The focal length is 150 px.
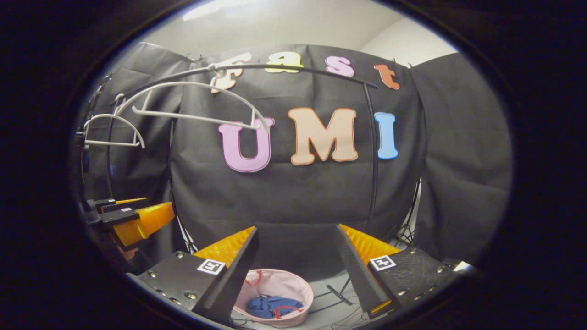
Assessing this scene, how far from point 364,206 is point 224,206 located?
29.78 inches

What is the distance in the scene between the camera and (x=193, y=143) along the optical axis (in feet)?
2.163

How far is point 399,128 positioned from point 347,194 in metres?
0.554

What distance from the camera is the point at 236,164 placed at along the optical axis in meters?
0.697

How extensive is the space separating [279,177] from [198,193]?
45.4 cm

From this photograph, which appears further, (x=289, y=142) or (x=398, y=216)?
(x=398, y=216)

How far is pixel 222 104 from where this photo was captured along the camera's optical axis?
0.685 meters

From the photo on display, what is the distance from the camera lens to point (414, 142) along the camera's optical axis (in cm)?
68.5

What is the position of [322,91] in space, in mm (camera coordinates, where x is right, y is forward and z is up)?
(151, 689, 478)

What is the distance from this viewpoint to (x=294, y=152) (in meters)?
0.698

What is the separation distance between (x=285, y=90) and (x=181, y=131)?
655 millimetres

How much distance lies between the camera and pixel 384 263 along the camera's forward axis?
60mm

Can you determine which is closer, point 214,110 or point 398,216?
point 214,110

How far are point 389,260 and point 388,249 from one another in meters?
0.024

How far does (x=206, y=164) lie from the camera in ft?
2.160

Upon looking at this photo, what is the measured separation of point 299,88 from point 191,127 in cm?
65.5

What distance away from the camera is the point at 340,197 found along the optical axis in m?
0.712

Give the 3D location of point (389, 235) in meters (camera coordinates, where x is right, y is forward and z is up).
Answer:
(0.713, 0.825, -0.575)

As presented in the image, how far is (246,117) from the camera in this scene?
2.279 feet

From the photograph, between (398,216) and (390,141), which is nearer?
(390,141)

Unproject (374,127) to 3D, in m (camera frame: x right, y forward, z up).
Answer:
(0.259, 0.408, 0.150)
